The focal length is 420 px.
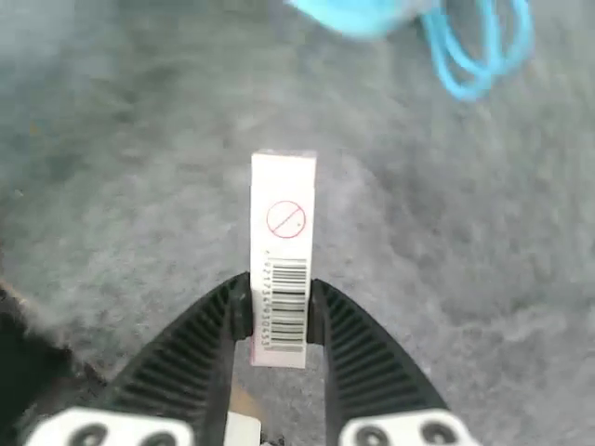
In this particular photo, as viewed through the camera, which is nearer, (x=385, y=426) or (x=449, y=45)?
(x=385, y=426)

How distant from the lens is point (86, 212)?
0.229 metres

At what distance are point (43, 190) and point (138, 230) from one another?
0.053 m

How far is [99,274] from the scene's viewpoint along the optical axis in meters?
0.238

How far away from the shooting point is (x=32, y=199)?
0.742 ft

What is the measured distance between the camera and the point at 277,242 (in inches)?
4.94

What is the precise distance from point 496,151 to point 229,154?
0.147 meters

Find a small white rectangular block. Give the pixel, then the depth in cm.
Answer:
(284,215), 12.5 cm

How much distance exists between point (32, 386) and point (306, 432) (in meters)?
0.161

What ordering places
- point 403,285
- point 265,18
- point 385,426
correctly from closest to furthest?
point 385,426 → point 265,18 → point 403,285

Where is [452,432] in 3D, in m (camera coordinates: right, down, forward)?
(0.026, 0.037, 0.075)

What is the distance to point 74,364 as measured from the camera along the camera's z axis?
24.9 centimetres

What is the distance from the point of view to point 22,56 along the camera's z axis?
0.683 feet

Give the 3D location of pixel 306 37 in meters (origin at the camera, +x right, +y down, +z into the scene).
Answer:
(0.000, -0.094, 0.212)

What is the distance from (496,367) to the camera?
265mm

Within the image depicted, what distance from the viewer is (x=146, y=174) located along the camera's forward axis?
226 millimetres

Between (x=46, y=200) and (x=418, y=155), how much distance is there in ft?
0.668
